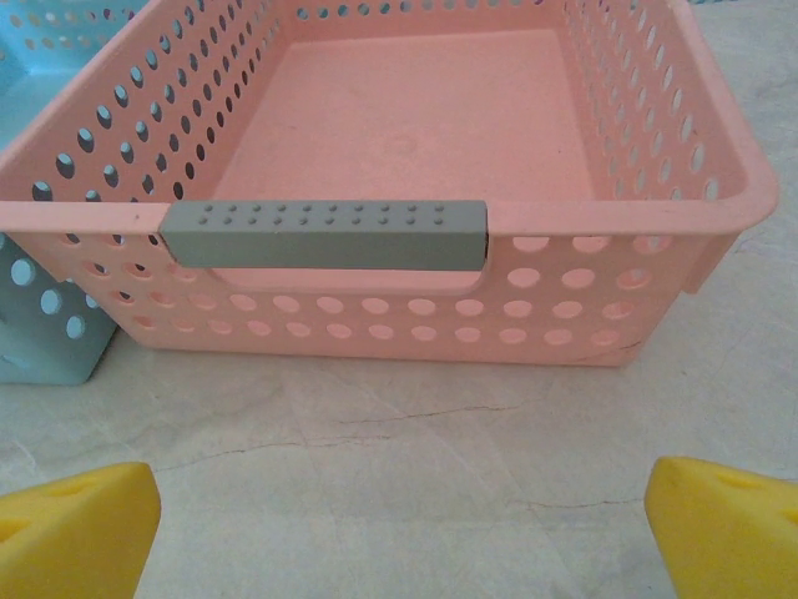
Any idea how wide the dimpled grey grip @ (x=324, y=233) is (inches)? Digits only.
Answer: 0.6
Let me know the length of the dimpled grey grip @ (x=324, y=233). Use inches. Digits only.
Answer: 3.1
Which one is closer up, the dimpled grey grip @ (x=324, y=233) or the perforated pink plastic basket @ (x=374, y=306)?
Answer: dimpled grey grip
